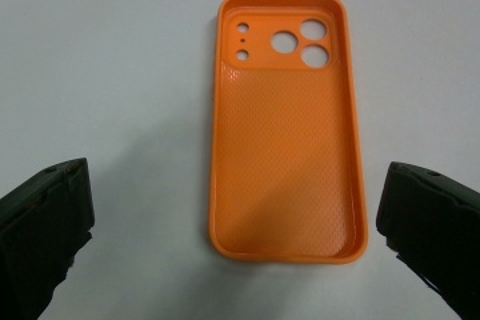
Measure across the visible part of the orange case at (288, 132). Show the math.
True span ~ 7.6 cm
Edges: (214, 132), (356, 132)
Span in the image = 356 - 214 = 142 px
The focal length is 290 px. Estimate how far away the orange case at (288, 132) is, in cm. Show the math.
Distance = focal length * true span / span in the image = 290 * 7.6 / 142 = 15.5 cm
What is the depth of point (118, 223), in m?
0.15
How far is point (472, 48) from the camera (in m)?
0.17
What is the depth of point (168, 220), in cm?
15.0
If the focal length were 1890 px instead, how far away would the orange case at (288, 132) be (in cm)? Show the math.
Distance = focal length * true span / span in the image = 1890 * 7.6 / 142 = 101.2 cm
